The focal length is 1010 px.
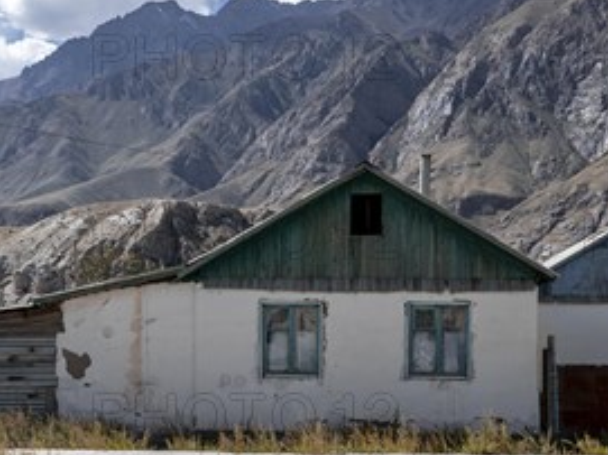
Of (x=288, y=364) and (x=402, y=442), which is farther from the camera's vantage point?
(x=288, y=364)

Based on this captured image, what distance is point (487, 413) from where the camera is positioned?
20812 millimetres

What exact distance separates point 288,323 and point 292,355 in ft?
2.21

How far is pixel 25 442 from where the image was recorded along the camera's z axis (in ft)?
61.7

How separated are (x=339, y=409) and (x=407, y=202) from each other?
181 inches

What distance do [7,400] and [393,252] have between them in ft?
29.0

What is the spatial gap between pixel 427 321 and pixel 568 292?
901 cm

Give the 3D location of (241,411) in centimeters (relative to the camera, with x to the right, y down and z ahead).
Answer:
(-131, 386, 2096)

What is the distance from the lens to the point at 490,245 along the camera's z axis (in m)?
21.3

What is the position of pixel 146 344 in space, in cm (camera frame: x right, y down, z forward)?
(-332, 248, 2130)

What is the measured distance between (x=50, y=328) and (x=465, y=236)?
9.08 metres

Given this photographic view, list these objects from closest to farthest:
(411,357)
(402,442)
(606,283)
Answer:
1. (402,442)
2. (411,357)
3. (606,283)

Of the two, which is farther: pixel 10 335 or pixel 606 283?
pixel 606 283

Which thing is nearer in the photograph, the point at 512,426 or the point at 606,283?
the point at 512,426

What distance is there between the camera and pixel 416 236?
21.4 meters

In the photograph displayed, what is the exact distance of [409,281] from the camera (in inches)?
835

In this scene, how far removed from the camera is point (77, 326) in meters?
21.6

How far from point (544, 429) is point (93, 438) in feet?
31.0

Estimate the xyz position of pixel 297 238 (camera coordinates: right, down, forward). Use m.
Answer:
(-0.14, 0.25, 21.55)

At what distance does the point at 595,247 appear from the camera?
94.5 ft

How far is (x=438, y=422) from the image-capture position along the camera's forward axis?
20884 mm

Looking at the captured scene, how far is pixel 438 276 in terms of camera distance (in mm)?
21223

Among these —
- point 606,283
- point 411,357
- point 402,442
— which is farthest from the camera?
point 606,283
